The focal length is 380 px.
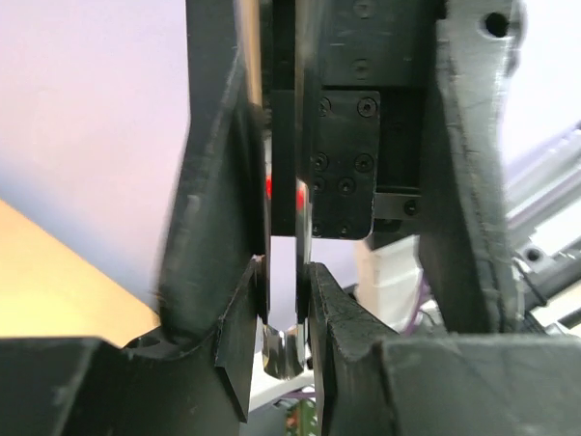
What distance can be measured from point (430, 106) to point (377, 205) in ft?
0.160

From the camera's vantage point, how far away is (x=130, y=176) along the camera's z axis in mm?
675

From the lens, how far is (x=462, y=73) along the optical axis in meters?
0.091

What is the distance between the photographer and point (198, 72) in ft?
0.325

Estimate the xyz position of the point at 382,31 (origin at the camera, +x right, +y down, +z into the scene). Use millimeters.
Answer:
(30, -60, 121)

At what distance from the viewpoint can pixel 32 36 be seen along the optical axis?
58.6 cm

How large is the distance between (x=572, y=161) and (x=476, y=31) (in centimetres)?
70.6

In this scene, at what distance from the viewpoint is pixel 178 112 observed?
2.056ft

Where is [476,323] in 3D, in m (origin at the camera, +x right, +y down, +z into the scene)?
(0.033, 0.019, 0.065)

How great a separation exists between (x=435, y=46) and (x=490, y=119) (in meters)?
0.029

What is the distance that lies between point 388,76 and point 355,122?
1.8 cm

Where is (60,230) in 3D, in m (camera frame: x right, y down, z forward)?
(-0.437, 0.023, 0.719)

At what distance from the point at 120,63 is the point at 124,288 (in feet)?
1.351

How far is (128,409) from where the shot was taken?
44 mm

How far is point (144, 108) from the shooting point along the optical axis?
0.625m

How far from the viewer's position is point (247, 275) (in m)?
0.121

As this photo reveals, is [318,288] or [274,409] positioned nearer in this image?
[318,288]

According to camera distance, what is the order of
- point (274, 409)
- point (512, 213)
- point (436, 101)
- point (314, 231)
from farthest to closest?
point (274, 409) > point (512, 213) > point (314, 231) > point (436, 101)

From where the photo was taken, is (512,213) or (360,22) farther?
(512,213)

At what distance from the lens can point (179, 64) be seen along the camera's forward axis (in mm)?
593

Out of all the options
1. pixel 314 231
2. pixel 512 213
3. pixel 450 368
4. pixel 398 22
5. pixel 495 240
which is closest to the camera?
pixel 450 368

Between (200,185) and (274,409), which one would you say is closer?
(200,185)

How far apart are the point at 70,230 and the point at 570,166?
917mm
